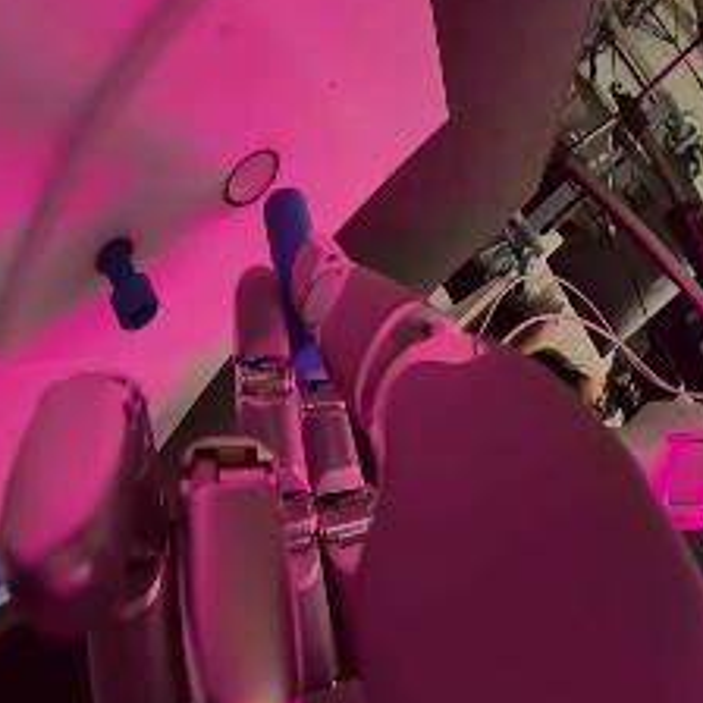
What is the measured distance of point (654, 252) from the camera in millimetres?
533

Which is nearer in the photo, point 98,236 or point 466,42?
point 98,236

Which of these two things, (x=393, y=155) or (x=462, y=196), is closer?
(x=393, y=155)

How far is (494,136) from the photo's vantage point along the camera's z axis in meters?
0.316

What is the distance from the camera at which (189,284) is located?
0.175m

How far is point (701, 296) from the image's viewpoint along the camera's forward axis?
20.23 inches

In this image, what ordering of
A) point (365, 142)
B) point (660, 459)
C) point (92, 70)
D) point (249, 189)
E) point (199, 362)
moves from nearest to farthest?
point (92, 70) < point (249, 189) < point (365, 142) < point (199, 362) < point (660, 459)

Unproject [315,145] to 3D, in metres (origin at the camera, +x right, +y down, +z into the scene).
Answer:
(-0.016, -0.069, 0.171)

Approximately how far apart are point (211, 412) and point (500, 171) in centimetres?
32.6

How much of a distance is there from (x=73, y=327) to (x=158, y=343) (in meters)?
0.058

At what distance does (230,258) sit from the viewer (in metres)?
0.186

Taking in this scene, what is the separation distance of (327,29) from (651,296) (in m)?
1.552

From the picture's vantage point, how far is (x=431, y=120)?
0.227m

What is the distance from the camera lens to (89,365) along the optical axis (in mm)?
156

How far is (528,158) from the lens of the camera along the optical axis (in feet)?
1.402

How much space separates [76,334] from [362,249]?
21.5 cm

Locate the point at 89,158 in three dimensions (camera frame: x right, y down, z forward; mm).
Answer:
(-68, -41, 97)

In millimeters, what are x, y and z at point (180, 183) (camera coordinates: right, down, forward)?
(-55, -44, 128)

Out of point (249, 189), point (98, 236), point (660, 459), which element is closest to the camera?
point (98, 236)

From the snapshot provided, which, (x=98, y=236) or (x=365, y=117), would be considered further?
(x=365, y=117)

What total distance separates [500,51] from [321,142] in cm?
12.4

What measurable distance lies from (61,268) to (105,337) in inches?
1.81

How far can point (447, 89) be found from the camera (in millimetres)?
215
